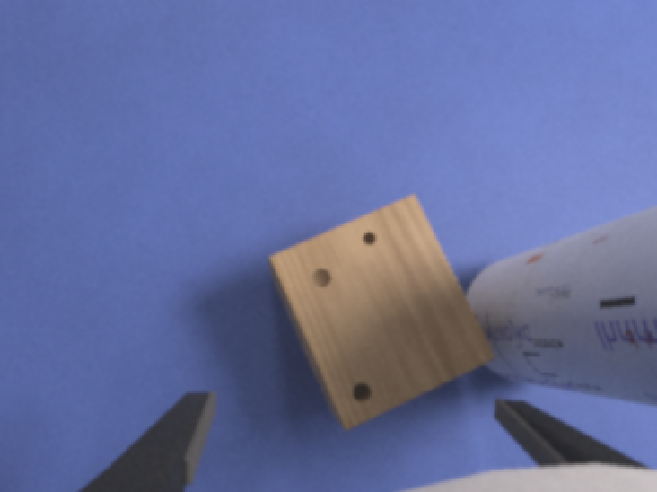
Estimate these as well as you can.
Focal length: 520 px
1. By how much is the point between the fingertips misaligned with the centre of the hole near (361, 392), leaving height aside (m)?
around 0.007m
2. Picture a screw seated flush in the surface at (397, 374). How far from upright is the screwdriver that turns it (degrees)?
around 0 deg
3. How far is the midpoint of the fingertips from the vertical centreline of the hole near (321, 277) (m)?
around 0.038m
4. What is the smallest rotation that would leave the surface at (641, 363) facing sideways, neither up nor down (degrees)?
around 0 deg
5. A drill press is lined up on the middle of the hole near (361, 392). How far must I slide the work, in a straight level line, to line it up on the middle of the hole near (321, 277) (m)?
around 0.040m
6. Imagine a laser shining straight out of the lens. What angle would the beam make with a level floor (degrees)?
around 78 deg
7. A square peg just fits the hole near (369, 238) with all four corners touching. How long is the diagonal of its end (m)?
around 0.005m
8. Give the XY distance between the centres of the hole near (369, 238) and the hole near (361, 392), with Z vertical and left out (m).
around 0.052m
